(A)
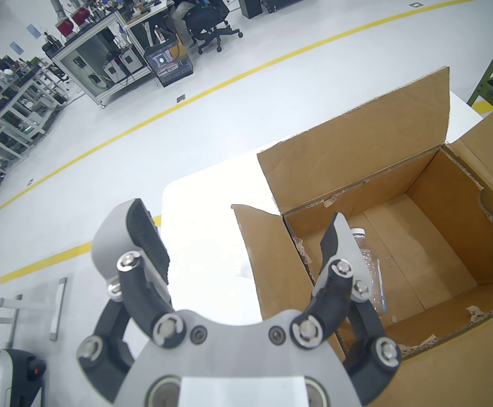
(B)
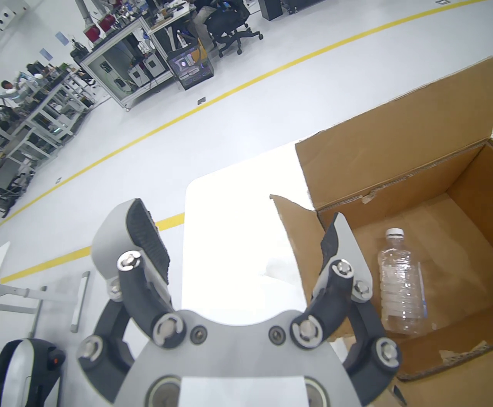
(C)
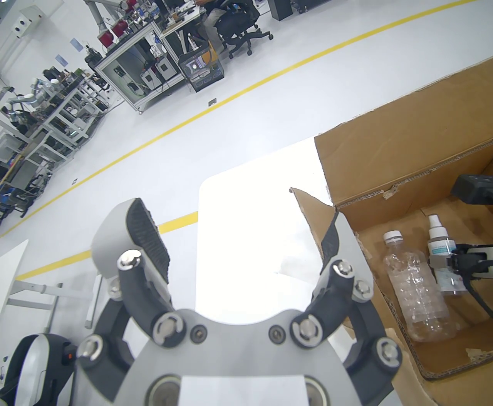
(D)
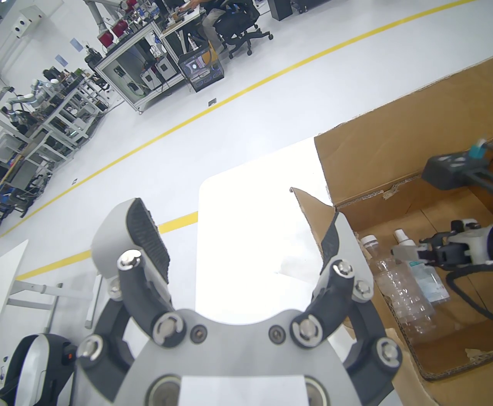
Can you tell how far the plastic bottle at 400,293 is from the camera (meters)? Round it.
0.3 m

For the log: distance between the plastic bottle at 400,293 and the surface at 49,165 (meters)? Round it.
6.0 m

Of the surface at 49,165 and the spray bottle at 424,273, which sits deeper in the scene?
the surface at 49,165

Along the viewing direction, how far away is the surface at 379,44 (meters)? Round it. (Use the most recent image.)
1.6 m

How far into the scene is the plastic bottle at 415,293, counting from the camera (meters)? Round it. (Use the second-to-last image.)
0.3 m

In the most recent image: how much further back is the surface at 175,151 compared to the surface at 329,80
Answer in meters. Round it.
0.5 m

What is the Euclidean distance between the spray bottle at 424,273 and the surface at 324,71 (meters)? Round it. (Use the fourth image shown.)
2.0 m

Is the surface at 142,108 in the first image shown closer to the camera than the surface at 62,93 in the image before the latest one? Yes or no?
yes

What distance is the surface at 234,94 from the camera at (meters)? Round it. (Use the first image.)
1.9 m

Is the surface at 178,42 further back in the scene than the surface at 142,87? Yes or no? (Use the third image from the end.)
no

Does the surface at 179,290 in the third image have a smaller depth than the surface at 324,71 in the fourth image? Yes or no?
yes

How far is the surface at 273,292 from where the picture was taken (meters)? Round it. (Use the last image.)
0.4 m

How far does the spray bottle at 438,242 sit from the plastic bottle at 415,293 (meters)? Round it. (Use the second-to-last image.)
0.1 m

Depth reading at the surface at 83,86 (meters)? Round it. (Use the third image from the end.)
4.3 m

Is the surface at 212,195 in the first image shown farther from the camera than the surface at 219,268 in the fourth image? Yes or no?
yes

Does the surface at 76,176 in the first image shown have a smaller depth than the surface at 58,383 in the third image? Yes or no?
no

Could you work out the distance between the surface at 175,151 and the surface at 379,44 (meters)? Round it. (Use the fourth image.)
2.3 m

